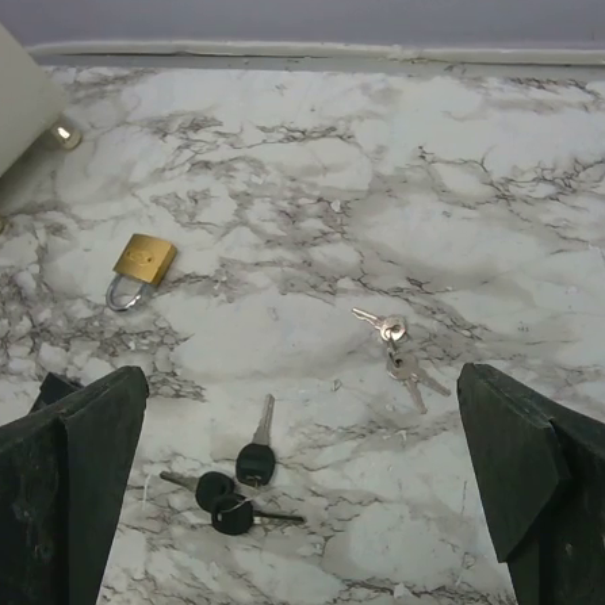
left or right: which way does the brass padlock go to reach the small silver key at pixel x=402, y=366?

Right.

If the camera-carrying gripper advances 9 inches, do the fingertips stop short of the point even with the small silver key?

Nope.

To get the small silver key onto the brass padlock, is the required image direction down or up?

Up.

